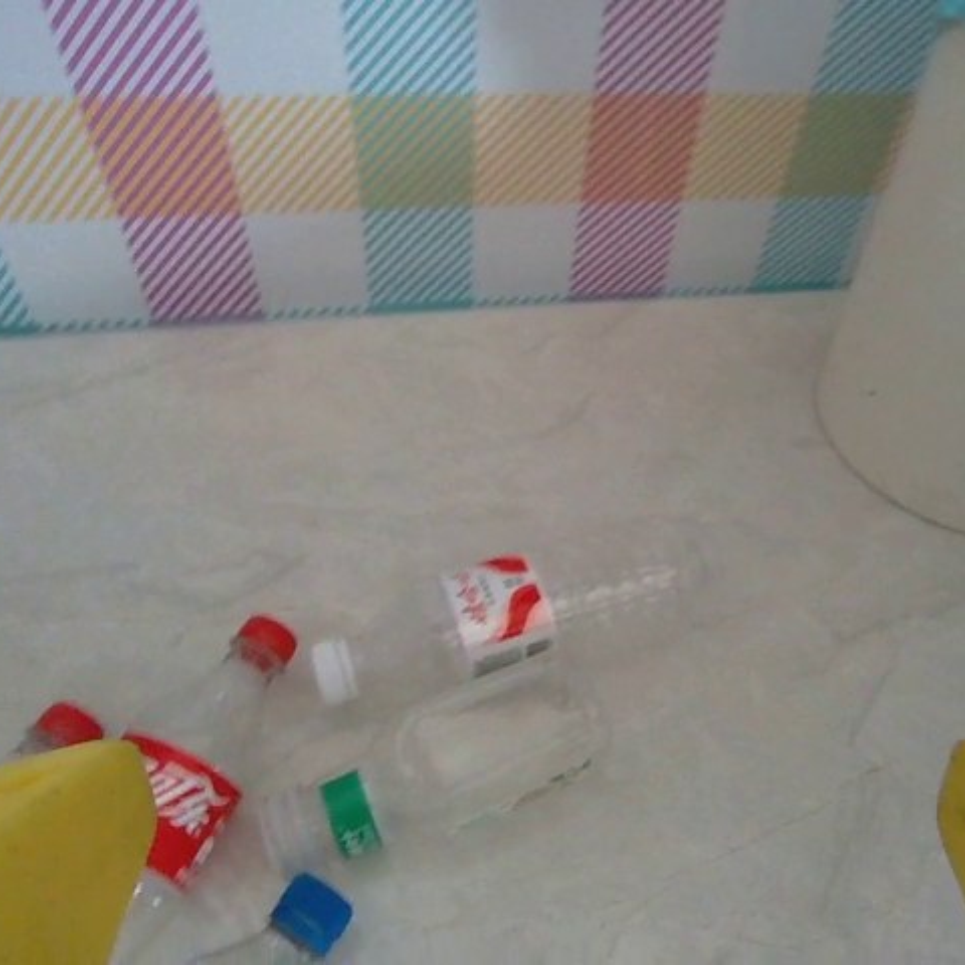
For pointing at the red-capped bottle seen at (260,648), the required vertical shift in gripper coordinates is down.
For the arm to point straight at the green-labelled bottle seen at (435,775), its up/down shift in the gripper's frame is 7.9 inches down.
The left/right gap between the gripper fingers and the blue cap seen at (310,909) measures 3.8 inches to the left.
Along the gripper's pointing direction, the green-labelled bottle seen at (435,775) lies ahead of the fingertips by 7.7 inches.
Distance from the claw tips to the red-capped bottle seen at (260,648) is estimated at 13.5 inches.
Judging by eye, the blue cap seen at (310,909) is 12.8 inches from the camera.
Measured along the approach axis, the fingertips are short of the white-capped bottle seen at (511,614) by 10.4 inches.
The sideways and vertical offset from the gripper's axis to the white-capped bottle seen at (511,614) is 0.6 inches to the left and 6.4 inches down.
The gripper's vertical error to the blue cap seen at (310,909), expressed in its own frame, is 9.0 inches down.
